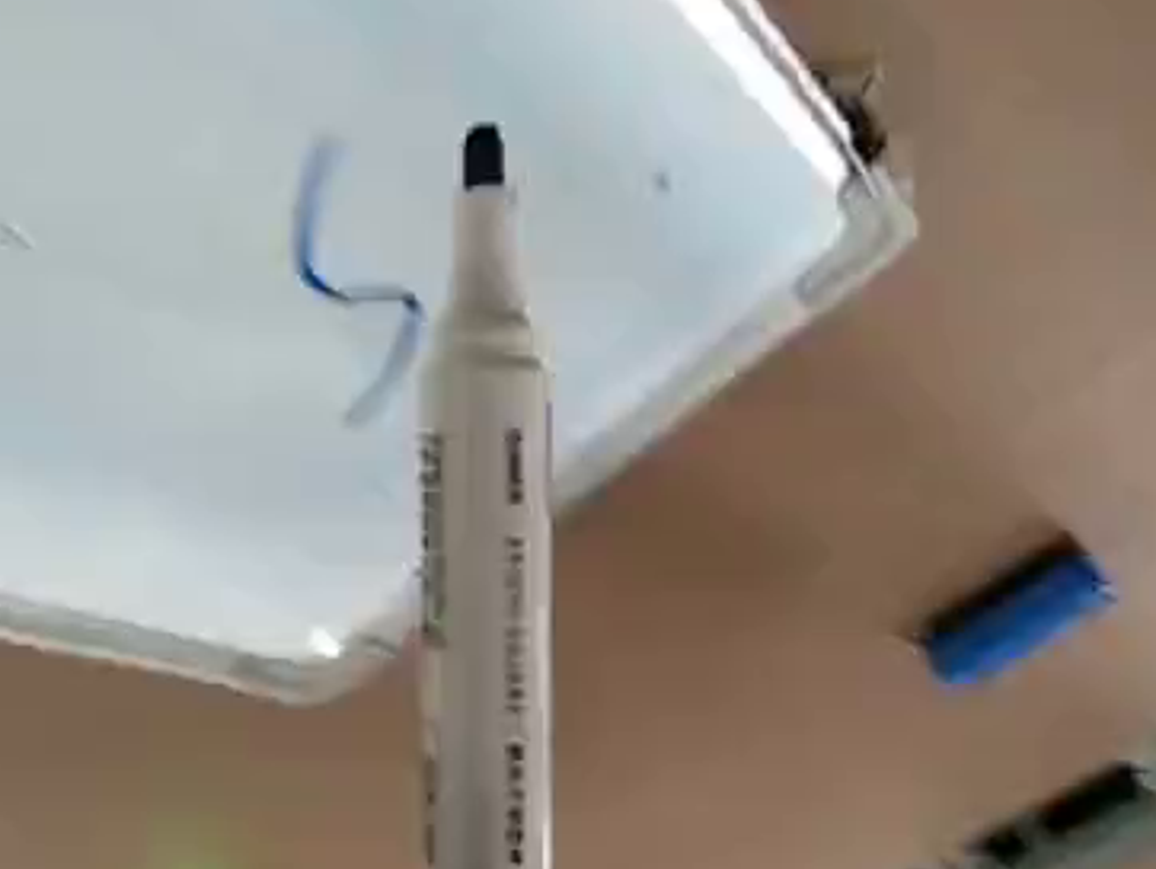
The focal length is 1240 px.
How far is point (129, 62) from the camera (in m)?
0.273
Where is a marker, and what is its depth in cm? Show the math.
Pixel: (493, 669)
Edges: (423, 725), (550, 725)
Apparent size = 550 - 423 = 127 px
Actual size ≈ 1.5 cm
Depth = focal length * actual size / apparent size = 1240 * 1.5 / 127 = 14.6 cm
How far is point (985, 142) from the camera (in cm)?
40.9
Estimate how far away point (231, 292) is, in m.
0.335
